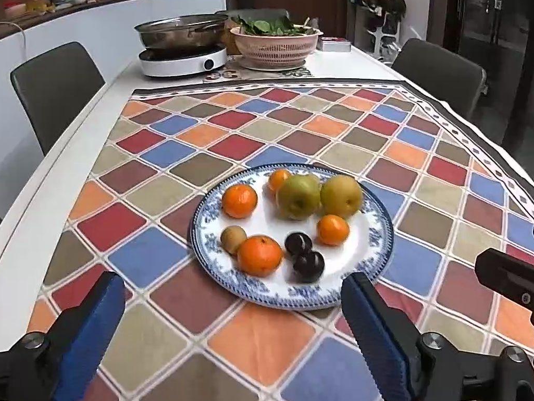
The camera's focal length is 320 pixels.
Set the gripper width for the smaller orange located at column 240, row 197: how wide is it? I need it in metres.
around 0.039 metres
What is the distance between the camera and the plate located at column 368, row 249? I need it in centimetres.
around 30.3 centimetres
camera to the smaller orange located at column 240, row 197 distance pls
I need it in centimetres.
around 34.4 centimetres
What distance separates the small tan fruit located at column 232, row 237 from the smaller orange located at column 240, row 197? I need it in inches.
around 2.1 inches
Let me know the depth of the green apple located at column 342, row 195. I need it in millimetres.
around 328 millimetres
